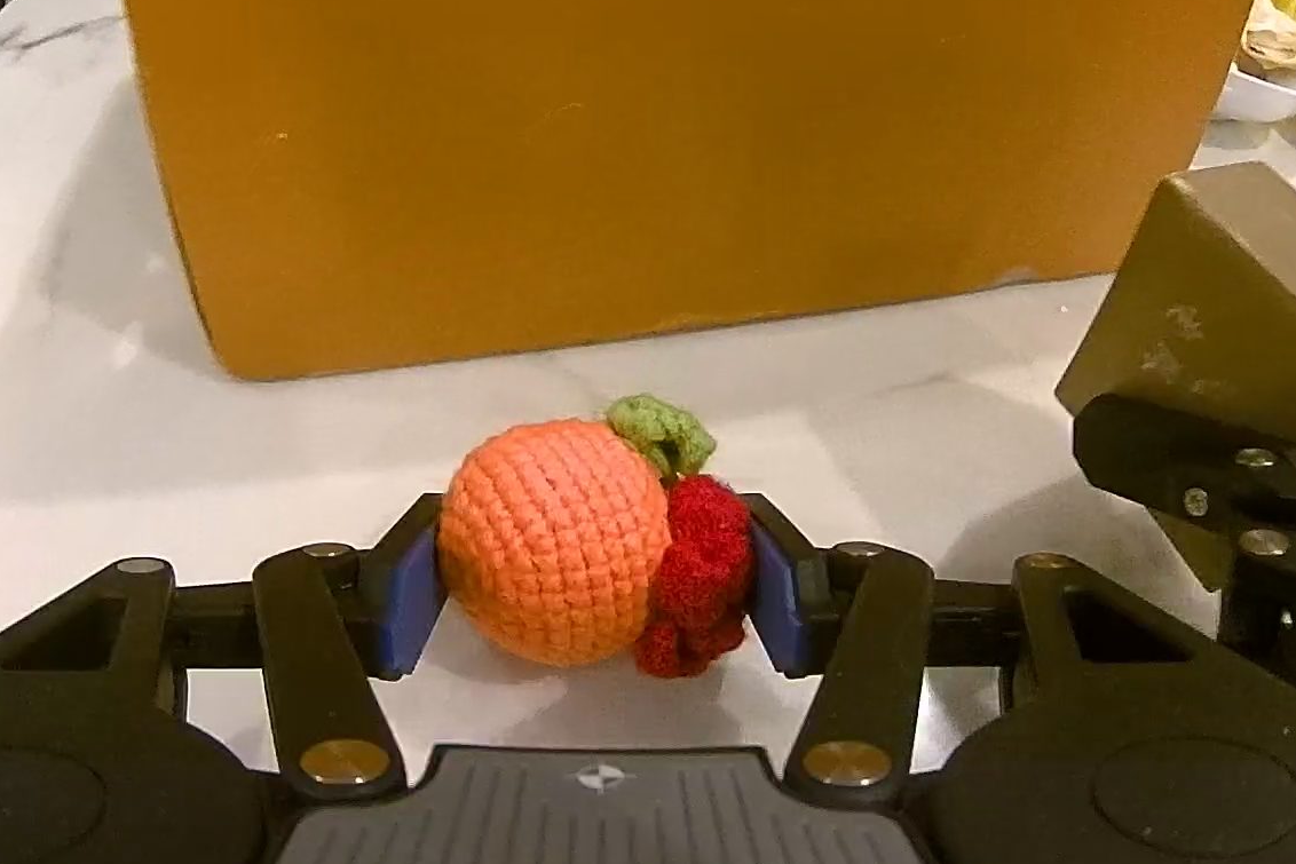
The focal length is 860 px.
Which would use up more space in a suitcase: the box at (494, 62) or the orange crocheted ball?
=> the box
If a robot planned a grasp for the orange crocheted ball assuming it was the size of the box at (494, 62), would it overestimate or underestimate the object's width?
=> overestimate
